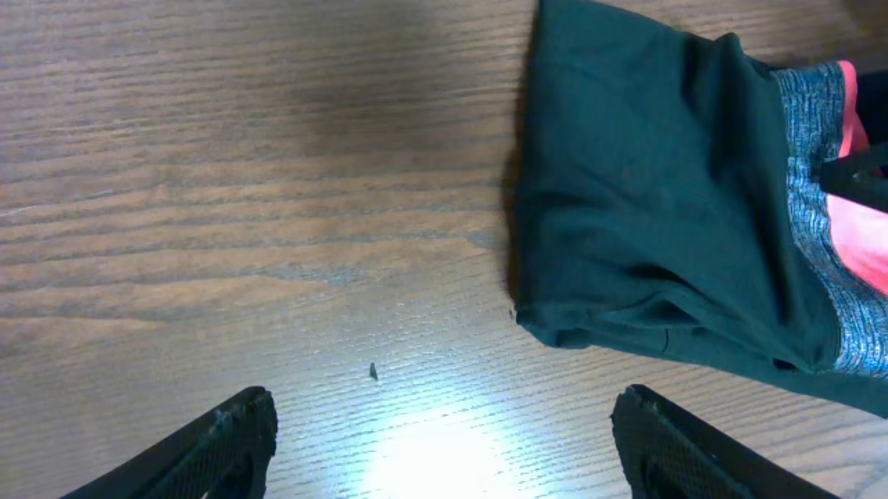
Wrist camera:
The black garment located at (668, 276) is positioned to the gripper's right.
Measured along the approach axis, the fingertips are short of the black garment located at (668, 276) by 13.6 cm.
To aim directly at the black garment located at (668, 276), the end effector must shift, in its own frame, down.
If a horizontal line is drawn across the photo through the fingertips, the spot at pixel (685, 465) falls below it.
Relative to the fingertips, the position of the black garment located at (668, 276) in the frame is higher.
